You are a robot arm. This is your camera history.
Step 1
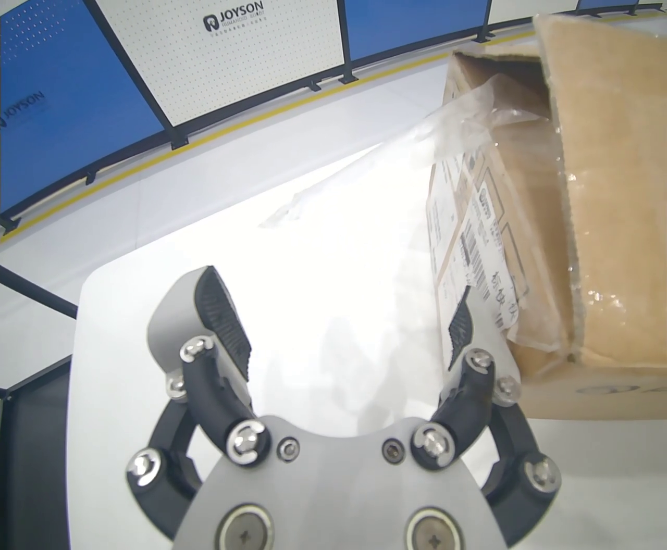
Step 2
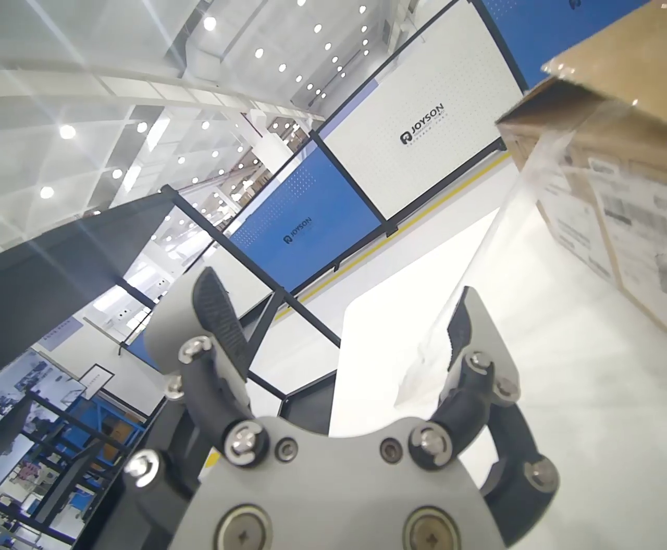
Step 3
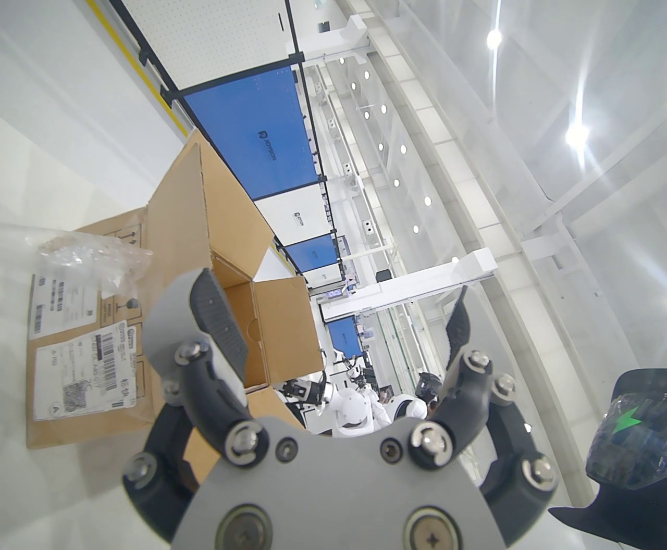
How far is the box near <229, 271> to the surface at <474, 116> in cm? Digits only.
613.9
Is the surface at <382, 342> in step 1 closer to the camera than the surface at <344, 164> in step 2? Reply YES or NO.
YES
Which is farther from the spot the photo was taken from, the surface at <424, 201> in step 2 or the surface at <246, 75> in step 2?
surface at <246, 75> in step 2
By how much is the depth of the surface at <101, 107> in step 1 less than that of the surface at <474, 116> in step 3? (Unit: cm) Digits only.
334.7
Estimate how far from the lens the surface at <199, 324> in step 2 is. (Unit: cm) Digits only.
8.5
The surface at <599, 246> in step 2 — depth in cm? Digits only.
19.6
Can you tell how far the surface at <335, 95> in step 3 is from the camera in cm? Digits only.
792.1
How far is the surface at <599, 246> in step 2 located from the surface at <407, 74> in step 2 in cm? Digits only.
222.4
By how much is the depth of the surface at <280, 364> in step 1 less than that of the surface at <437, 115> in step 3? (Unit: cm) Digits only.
539.7
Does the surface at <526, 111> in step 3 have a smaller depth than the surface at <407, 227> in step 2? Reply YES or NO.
NO
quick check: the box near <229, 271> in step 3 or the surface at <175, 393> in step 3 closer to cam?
surface at <175, 393> in step 3
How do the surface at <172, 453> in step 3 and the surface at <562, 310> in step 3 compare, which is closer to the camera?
surface at <172, 453> in step 3
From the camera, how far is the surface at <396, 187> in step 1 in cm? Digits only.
34.6
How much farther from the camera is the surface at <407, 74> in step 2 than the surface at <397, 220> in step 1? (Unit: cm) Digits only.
150.7
